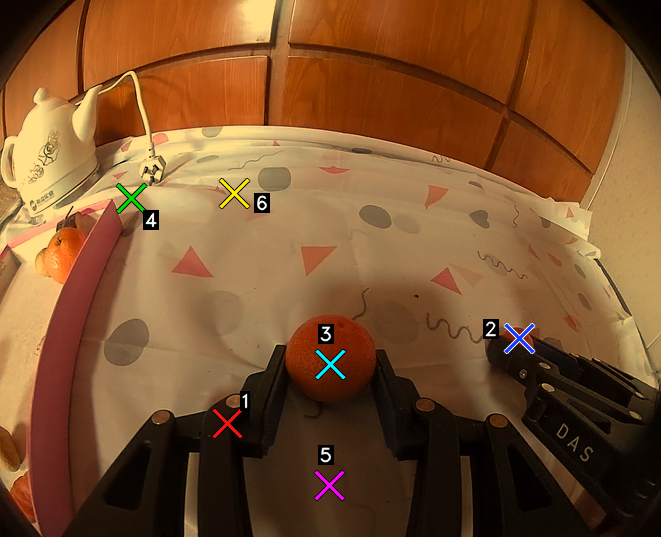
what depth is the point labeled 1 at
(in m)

0.064

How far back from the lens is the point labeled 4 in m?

0.170

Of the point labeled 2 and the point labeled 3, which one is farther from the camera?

point labeled 2

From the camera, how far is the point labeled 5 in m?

0.080

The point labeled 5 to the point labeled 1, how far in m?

0.053

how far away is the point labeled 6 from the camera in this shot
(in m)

0.207

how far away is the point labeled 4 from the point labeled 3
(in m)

0.225

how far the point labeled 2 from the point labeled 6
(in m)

0.250

